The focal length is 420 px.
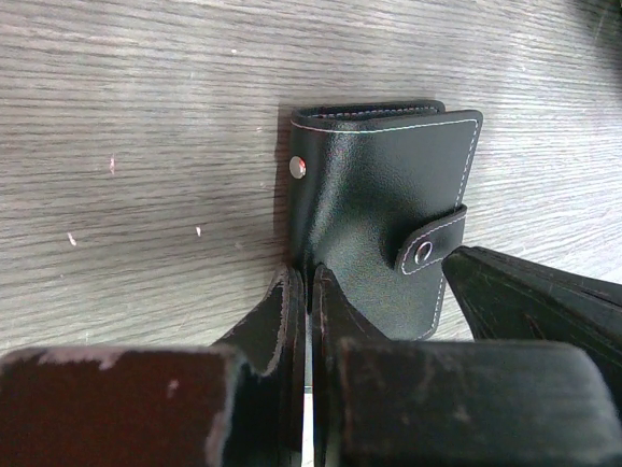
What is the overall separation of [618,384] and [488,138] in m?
0.120

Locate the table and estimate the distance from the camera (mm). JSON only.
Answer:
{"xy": [131, 97], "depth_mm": 107}

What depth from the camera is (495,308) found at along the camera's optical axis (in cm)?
14.1

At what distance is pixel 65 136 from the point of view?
0.102 meters

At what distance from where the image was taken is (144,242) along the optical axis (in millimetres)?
123

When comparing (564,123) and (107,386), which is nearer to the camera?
(107,386)

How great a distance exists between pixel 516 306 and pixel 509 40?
0.115 meters

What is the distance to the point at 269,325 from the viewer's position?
0.092 meters

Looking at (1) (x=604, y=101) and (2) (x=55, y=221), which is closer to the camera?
(2) (x=55, y=221)

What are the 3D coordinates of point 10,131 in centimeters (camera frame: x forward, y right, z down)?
(9.6, -6.9, -2.3)

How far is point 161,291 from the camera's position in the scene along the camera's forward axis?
13.2cm

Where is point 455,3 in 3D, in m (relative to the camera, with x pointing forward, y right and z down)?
(0.152, 0.053, -0.084)

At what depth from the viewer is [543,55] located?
0.629ft

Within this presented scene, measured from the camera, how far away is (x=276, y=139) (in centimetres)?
13.4

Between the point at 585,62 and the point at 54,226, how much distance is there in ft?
0.812

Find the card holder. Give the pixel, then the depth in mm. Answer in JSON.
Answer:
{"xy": [384, 204], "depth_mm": 148}

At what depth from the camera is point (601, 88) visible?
9.05 inches

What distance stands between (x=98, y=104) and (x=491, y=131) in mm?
162

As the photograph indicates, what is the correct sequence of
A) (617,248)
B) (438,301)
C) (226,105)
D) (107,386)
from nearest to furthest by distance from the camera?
(107,386) → (226,105) → (438,301) → (617,248)
